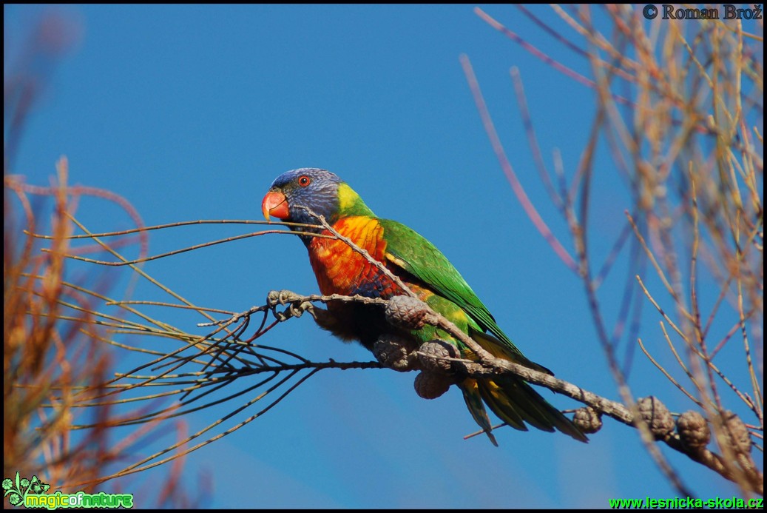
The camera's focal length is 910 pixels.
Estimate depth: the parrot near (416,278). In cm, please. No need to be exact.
54 centimetres

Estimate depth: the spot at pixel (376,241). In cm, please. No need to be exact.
55 centimetres

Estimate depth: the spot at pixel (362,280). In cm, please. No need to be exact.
52 centimetres

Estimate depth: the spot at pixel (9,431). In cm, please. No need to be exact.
31 centimetres

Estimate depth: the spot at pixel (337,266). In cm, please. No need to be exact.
53 centimetres

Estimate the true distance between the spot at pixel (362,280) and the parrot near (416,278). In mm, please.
36 millimetres

